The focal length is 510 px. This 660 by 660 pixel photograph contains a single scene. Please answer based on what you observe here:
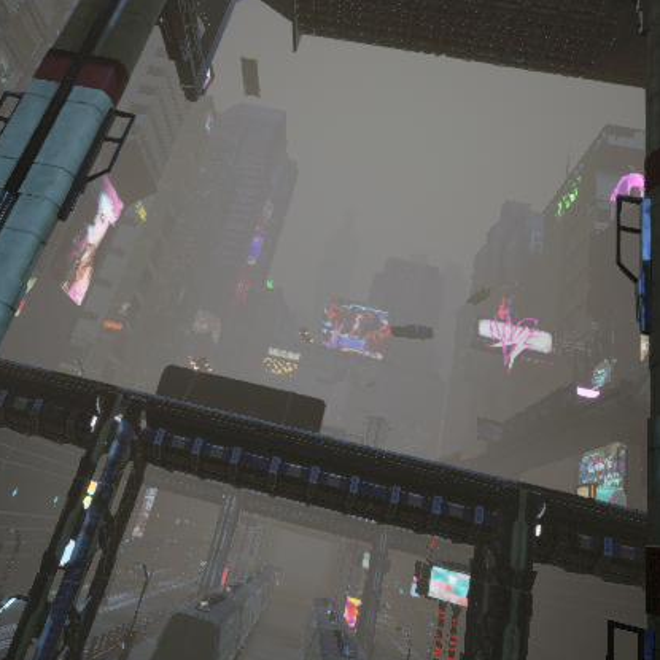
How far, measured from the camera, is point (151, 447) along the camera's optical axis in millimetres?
16903

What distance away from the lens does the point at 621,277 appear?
6344cm

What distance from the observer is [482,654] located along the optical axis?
15587 millimetres

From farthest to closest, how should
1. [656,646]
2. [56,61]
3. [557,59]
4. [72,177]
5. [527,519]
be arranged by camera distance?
[557,59] > [527,519] > [56,61] > [72,177] > [656,646]

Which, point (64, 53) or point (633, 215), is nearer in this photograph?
point (64, 53)

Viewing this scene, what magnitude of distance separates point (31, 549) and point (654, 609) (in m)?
41.3

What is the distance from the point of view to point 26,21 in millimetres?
42621

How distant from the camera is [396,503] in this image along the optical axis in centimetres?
1625

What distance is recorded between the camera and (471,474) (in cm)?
1674

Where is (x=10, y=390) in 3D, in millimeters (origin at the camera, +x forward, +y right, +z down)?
(17320, -11401, 2182)

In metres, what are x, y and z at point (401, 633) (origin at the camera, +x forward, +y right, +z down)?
(74.05, 10.20, 44.65)

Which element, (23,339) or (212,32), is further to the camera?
(23,339)

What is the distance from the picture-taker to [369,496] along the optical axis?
1665 cm

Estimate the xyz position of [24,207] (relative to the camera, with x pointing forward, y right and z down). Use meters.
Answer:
(11.47, -7.13, -2.82)

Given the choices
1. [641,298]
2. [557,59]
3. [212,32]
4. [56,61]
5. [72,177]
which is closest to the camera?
[641,298]

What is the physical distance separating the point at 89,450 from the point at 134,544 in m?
44.6

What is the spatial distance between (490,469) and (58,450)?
2068 inches

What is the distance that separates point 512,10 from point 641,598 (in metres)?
30.7

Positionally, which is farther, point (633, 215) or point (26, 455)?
point (633, 215)

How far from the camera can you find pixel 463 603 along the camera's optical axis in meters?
22.7

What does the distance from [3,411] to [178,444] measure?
20.9 ft

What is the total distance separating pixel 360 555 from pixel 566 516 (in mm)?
44398

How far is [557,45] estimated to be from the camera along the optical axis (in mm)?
19950
